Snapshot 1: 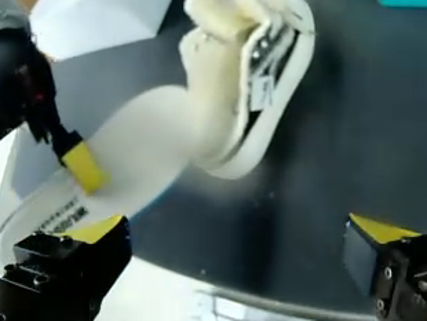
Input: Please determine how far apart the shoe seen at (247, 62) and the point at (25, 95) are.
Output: 8.2 inches.
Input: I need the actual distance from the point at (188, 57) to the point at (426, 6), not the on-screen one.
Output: 12.6 inches.
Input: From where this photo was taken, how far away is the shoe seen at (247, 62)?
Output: 10.1 inches.
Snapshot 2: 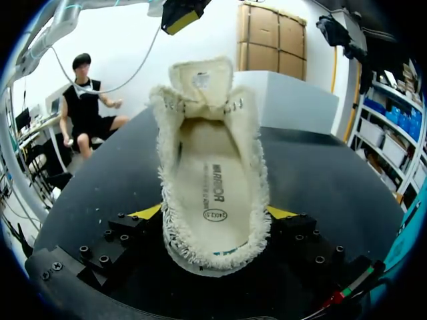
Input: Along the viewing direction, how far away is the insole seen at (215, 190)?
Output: 4.7 inches.
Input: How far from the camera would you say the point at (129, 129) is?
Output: 11.3 inches.
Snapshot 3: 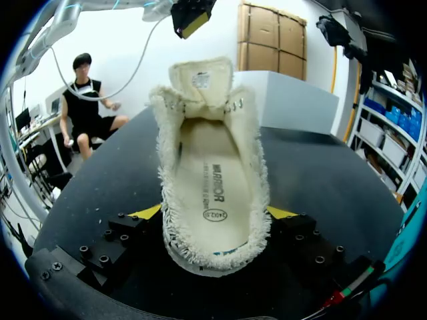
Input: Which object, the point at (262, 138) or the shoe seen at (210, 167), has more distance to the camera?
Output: The point at (262, 138).
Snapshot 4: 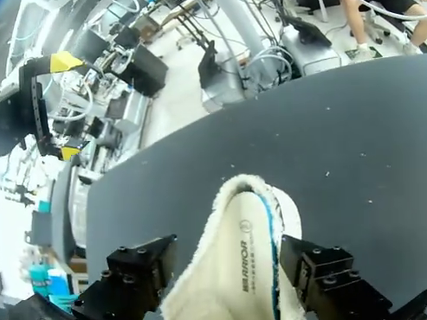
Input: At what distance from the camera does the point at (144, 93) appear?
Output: 79.2 inches.
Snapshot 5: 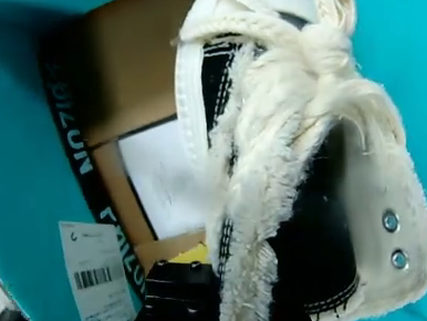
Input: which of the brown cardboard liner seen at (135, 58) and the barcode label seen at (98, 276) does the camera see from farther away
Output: The brown cardboard liner.
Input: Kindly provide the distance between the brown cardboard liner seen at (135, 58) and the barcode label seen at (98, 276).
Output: 7.8 inches.
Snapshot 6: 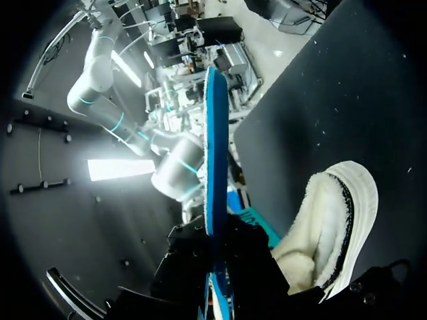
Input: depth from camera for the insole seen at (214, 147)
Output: 2.9 inches.
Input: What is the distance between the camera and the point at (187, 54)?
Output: 62.6 inches.
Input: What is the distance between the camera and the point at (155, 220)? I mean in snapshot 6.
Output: 154.6 inches.
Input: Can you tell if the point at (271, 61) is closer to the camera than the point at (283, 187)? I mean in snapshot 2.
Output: No.
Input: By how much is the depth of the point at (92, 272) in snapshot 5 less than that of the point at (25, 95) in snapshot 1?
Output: 2.4 inches.
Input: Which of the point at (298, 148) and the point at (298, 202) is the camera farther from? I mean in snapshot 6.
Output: The point at (298, 202).
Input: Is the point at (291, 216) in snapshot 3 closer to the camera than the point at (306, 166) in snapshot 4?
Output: Yes.
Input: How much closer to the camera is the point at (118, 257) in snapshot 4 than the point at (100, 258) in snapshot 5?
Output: 4.4 inches.
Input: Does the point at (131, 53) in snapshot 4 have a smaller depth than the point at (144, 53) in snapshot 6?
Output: Yes.
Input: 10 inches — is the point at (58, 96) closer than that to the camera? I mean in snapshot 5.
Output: Yes.
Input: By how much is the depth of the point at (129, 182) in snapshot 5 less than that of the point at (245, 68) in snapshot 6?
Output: 51.6 inches.
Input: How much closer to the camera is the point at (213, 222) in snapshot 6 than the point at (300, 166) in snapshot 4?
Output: 3.8 inches.
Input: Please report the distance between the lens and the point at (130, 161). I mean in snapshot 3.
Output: 7.2 inches.
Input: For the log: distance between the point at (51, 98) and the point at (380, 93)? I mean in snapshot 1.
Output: 13.3 inches.
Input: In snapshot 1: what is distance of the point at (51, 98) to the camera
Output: 9.3 inches.
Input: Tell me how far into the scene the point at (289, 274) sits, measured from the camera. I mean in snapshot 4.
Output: 3.1 inches.
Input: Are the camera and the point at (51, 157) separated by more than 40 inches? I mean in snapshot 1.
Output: No.
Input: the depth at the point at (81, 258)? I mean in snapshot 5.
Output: 6.0 inches.
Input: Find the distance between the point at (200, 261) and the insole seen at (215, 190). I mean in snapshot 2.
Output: 2.5 inches.
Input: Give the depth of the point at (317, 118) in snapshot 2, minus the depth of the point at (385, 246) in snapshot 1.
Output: 10.0 inches.
